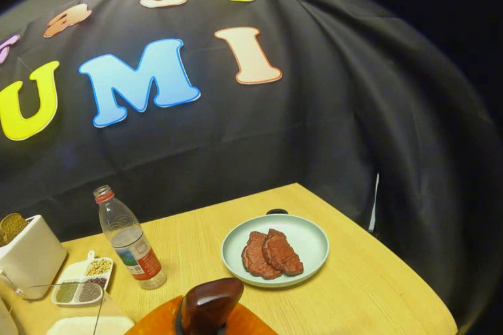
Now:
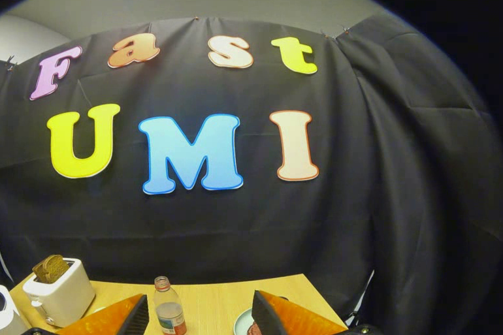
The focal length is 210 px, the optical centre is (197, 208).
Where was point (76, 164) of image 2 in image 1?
[26, 124]
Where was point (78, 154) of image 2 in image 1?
[25, 115]
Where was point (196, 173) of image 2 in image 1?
[146, 94]
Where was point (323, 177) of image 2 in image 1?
[288, 80]
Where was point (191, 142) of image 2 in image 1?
[134, 68]
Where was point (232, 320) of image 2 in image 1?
[219, 243]
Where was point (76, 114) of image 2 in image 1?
[19, 83]
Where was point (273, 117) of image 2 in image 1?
[218, 34]
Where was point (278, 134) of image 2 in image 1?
[227, 47]
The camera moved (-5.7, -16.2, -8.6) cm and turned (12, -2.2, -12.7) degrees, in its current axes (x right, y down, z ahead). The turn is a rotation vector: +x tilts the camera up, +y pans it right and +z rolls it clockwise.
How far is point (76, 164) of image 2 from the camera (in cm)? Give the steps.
Same point in image 1: (26, 124)
Lens distortion: too large to triangulate
Depth by eye ≈ 69.1 cm
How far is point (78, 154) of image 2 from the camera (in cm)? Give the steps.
Same point in image 1: (25, 115)
Lens distortion: too large to triangulate
Depth by eye ≈ 69.1 cm
